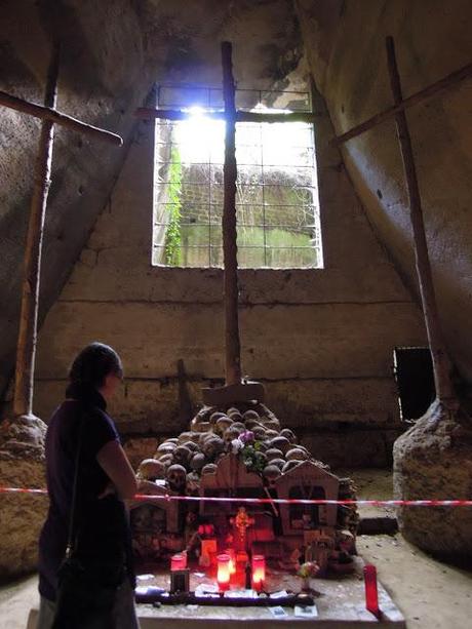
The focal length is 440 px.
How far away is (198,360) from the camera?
22.3ft

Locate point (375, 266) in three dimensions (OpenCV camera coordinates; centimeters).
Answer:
(231, -80, 730)

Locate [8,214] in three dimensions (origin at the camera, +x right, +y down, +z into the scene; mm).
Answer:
(-2432, -1065, 4691)

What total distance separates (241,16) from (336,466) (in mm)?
7577

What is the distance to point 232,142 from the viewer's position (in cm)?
573

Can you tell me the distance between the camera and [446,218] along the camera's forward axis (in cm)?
484

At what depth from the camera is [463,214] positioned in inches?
180

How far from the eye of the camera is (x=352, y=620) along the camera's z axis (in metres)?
2.59

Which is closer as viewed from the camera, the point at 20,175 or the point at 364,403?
the point at 20,175

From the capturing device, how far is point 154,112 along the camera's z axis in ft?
17.8

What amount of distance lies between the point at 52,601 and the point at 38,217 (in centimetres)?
366

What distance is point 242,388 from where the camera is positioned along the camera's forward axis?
15.9ft

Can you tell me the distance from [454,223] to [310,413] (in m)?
3.43

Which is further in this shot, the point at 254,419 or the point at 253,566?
the point at 254,419

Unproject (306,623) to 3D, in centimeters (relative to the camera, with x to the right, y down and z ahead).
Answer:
(41, 182, 258)

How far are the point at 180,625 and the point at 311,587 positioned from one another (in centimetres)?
97

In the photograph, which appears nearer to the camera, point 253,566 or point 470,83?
point 253,566

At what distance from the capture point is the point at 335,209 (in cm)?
755

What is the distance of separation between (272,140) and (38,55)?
15.2 ft

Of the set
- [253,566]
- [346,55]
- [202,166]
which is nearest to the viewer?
[253,566]

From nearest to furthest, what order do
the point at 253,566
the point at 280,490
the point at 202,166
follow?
the point at 253,566 → the point at 280,490 → the point at 202,166

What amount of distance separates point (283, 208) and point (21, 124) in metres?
4.71

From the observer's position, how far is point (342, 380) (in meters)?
6.89
